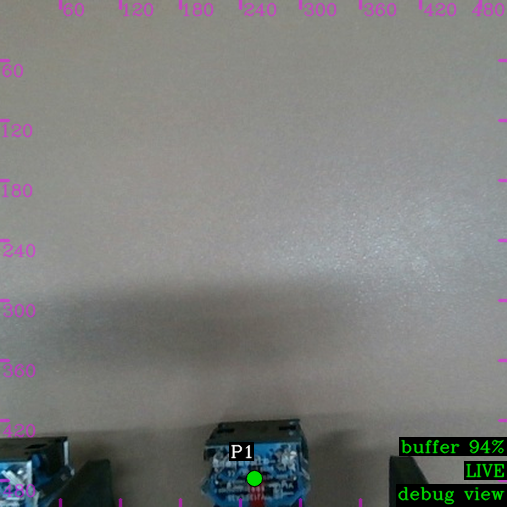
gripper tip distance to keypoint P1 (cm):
0.5
